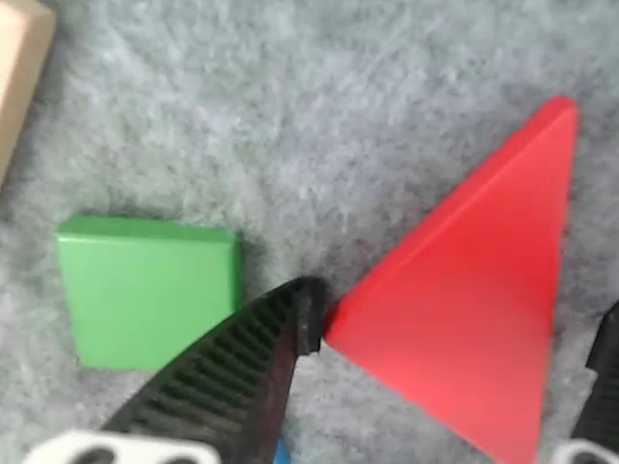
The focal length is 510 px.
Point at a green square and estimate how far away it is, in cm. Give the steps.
Location: (151, 286)
Opposite edges: (64, 293), (242, 293)
Span in pixels = 242 - 64 = 178 px
Physical span ≈ 3.7 cm
Depth = focal length × physical span / span in pixels = 510 × 3.7 / 178 = 10.6 cm
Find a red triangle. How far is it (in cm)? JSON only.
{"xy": [475, 294], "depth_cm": 10.9}
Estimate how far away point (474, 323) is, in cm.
11.2
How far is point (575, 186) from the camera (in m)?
0.102
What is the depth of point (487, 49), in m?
0.091
